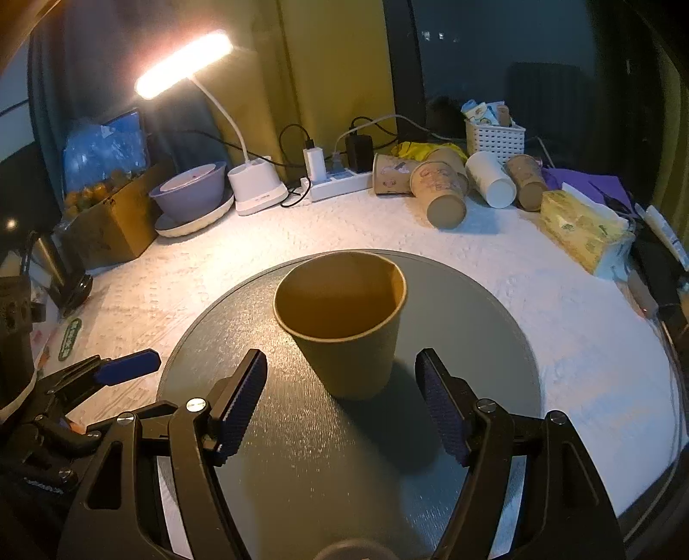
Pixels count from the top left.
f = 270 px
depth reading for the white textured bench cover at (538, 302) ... 200 millimeters
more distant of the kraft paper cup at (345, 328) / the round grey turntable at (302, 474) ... the kraft paper cup
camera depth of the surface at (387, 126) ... 441 millimeters
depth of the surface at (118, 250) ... 369 millimeters
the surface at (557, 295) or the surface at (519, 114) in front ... the surface at (557, 295)
